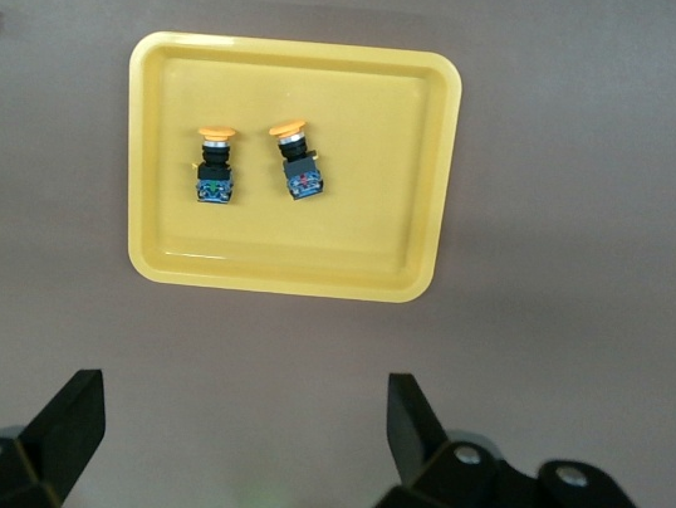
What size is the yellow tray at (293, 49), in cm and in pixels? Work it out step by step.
Real size ≈ 33.5 cm
Edge pixels: (128, 153), (448, 180)
Size in pixels = √((448 - 128)² + (180 - 153)²) = 321 px
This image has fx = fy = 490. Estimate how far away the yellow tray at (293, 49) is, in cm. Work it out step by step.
Distance = focal length × real size / size in pixels = 490 × 33.5 / 321 = 51.1 cm
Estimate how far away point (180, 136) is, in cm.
52.6
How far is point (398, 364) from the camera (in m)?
0.578
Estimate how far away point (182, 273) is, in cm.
54.2
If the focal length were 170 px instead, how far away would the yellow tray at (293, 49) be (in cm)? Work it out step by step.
Distance = focal length × real size / size in pixels = 170 × 33.5 / 321 = 17.7 cm
